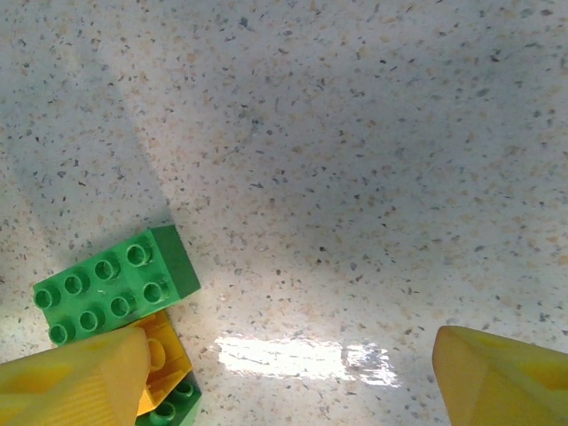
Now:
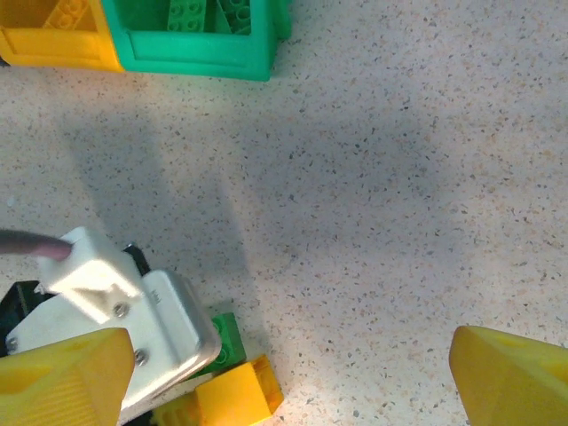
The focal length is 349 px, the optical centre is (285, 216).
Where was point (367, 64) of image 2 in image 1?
out of view
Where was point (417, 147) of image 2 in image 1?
out of view
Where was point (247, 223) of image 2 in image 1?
[175, 75]
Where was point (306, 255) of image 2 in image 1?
[275, 116]
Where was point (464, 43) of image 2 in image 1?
out of view
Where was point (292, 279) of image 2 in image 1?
[256, 158]
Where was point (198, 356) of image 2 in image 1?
moved
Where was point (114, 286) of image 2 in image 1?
moved
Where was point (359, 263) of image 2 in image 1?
[364, 121]
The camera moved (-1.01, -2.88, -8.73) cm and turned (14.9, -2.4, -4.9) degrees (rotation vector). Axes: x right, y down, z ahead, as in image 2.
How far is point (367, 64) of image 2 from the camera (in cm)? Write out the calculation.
Match in image 1: out of view, so can't triangulate
Depth by eye ≈ 25.8 cm
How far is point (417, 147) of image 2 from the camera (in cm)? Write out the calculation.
Match in image 1: out of view, so can't triangulate
Depth by eye ≈ 23.7 cm
